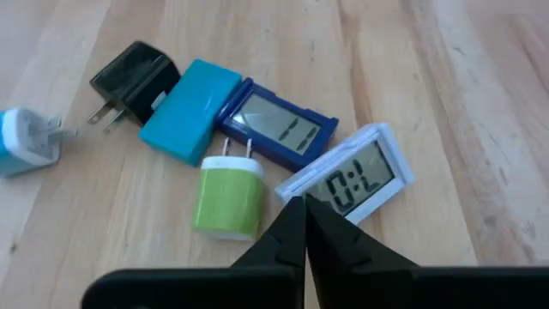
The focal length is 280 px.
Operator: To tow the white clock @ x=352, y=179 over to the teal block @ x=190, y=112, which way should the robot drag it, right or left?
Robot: left
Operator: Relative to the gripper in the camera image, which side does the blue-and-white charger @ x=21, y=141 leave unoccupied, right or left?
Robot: right
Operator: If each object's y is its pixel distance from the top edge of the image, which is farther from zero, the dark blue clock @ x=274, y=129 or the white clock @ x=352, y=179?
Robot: the white clock
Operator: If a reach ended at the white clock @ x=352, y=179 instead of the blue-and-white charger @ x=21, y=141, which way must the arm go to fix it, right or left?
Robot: left
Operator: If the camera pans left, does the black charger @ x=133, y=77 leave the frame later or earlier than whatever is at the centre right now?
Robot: later
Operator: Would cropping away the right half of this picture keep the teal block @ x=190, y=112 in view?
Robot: yes
